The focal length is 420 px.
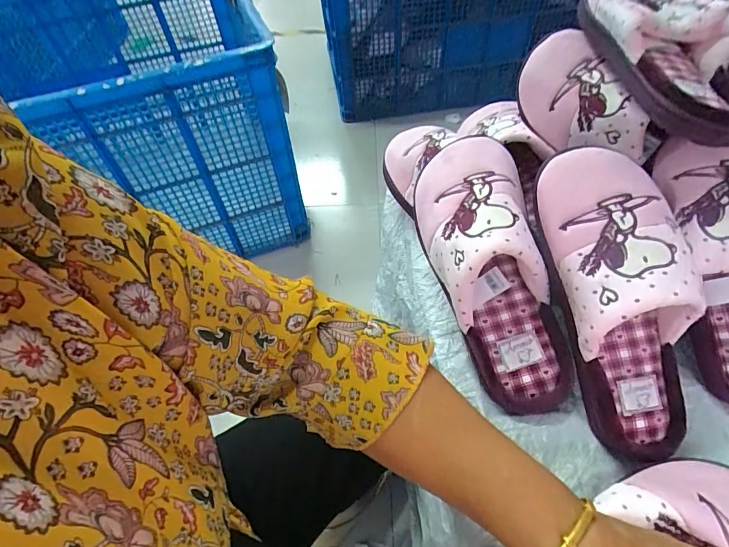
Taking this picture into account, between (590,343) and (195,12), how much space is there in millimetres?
1232

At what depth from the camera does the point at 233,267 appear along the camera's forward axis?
0.865ft

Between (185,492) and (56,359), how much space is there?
103 mm

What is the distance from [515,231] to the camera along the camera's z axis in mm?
318

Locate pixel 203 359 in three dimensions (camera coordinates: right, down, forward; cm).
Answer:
(-9.1, 4.9, 23.6)

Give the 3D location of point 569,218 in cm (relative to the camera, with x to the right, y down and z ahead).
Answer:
(16.1, -4.4, 33.0)

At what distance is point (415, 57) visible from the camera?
1426 millimetres

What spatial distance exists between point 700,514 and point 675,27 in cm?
36.5

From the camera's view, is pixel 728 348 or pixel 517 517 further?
pixel 728 348

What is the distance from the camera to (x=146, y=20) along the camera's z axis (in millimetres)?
1105

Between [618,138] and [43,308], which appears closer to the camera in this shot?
[43,308]

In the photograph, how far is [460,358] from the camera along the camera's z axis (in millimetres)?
378

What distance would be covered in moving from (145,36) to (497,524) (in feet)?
4.527

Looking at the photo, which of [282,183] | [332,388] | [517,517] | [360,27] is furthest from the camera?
[360,27]

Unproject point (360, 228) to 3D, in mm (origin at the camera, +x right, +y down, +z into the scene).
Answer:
(-14, -137, 1270)

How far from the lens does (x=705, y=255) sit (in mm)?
315

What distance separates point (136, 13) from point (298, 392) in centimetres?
123.5

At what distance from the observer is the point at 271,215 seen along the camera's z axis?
1.058 metres

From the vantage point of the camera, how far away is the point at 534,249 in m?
0.324

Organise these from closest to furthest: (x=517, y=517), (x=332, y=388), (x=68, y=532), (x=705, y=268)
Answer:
(x=68, y=532) → (x=517, y=517) → (x=332, y=388) → (x=705, y=268)

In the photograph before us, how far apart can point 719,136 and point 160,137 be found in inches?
32.76

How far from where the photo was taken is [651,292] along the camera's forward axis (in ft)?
0.932

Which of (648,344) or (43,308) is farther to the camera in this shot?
(648,344)
